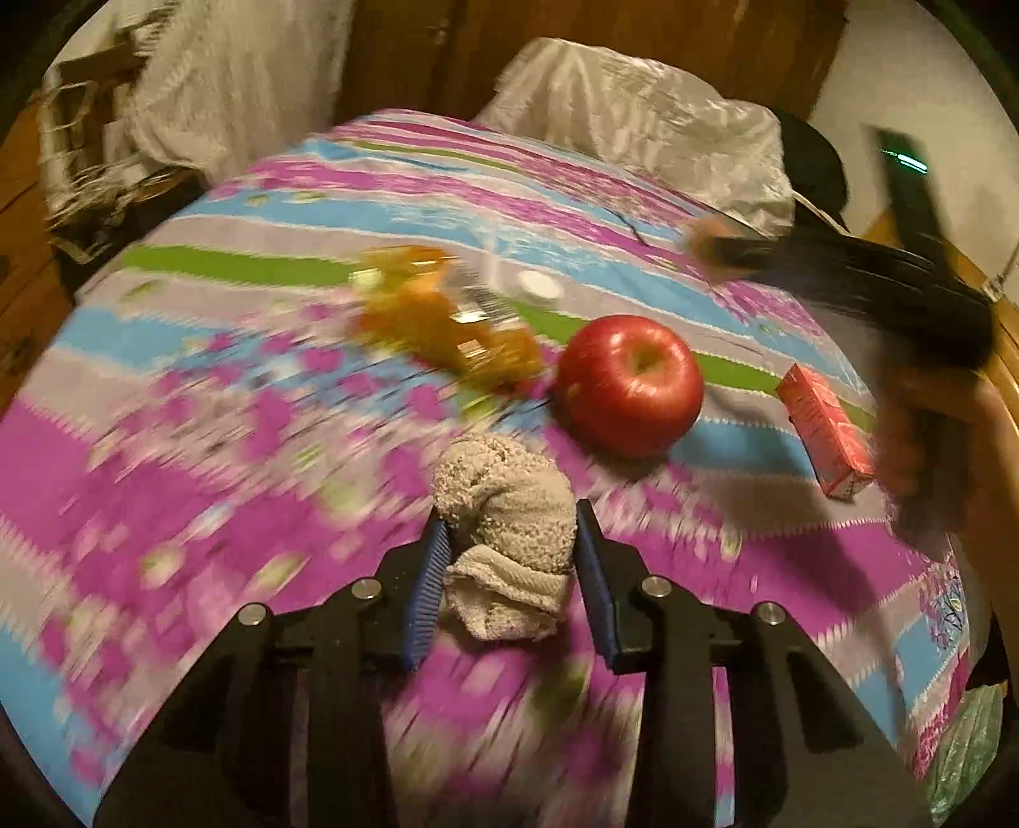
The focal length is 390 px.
Operator: If you kept only the pixel columns with index below width / 2, would the part of the red carton at pixel column 825, row 434 still be visible?
Robot: no
Operator: Which border of the image, right or left, is farther from the red carton at pixel column 825, row 434?
Robot: left
